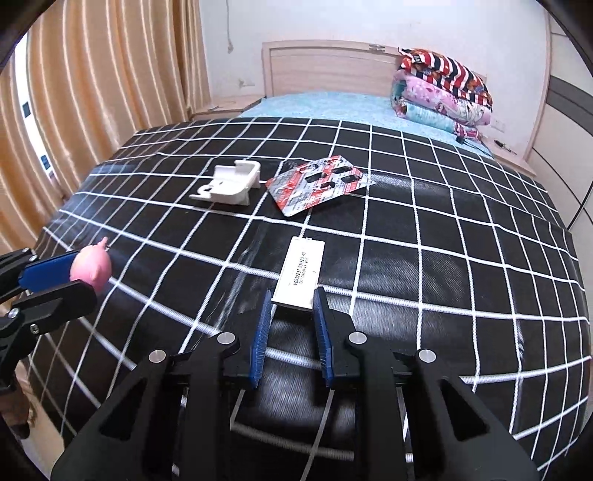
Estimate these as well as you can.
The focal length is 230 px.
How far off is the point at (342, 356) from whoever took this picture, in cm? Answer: 7.3 centimeters
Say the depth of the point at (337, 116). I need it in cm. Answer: 110.2 centimeters
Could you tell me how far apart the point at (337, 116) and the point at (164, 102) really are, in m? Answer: 1.248 meters
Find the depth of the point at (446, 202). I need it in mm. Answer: 197 millimeters
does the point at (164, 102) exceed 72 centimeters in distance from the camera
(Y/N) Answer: Y
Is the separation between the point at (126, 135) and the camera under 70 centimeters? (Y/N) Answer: N
